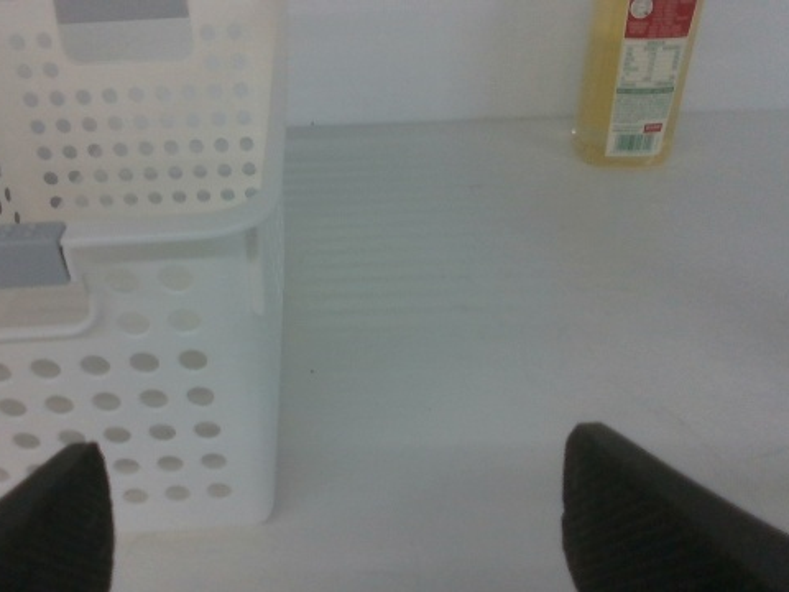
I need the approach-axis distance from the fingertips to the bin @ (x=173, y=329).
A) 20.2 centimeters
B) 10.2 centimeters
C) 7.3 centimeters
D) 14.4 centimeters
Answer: B
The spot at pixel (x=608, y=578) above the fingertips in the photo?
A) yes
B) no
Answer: B
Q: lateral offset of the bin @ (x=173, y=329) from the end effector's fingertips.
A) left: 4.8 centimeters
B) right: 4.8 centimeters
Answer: A
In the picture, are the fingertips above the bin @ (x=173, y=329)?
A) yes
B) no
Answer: B
